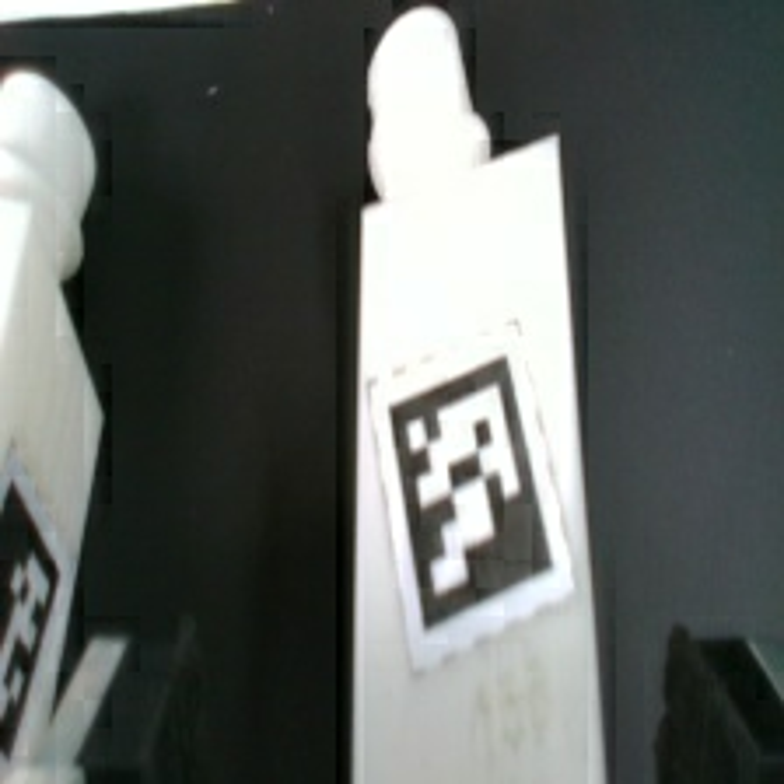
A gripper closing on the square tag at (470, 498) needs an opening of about 0.024 m.
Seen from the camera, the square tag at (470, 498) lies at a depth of 0.082 m.
